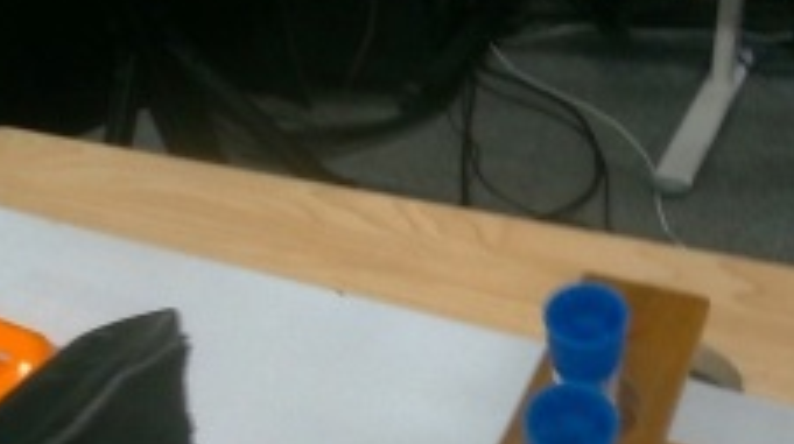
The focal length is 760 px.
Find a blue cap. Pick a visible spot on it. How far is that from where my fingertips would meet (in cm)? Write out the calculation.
Where the fingertips would meet: at (482, 354), depth ~ 11.2 cm
Blue cap: at (585, 316), depth ~ 15.2 cm
Ahead = object depth - fingertip depth = 15.2 - 11.2 = 4.0 cm
Right of the fingertips ~ 2.4 cm
Down from the fingertips ~ -0.5 cm
Total distance = sqrt(ahead**2 + right**2 + down**2) = sqrt(4.0**2 + 2.4**2 + (-0.5)**2) = 4.7 cm
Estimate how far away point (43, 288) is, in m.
0.394
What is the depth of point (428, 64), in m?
1.616
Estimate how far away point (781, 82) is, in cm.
158.2
